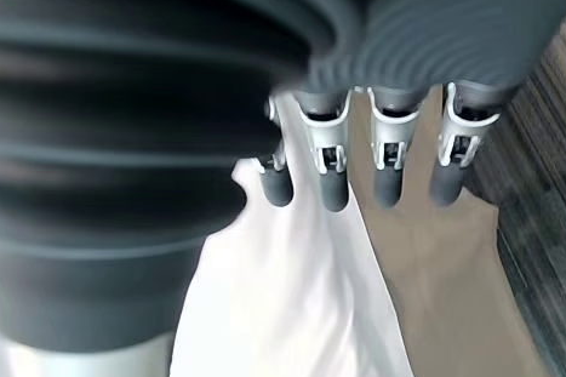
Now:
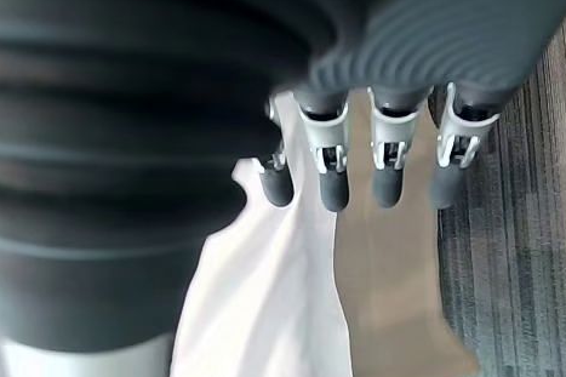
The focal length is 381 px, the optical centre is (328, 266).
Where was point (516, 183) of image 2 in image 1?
out of view
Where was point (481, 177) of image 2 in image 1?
[547, 217]
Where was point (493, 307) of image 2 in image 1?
out of view
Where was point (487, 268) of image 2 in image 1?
out of view
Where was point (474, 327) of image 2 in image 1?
out of view
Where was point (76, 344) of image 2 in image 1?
on the gripper
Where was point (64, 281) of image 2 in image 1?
on the gripper
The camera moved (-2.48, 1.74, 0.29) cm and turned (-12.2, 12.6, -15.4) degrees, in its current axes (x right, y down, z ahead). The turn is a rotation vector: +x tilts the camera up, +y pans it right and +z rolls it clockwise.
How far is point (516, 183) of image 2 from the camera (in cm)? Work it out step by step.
In image 1: out of view, so can't triangulate
Depth ≈ 70.2 cm
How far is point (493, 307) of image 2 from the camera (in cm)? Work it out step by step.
In image 1: out of view, so can't triangulate
Depth ≈ 73.7 cm
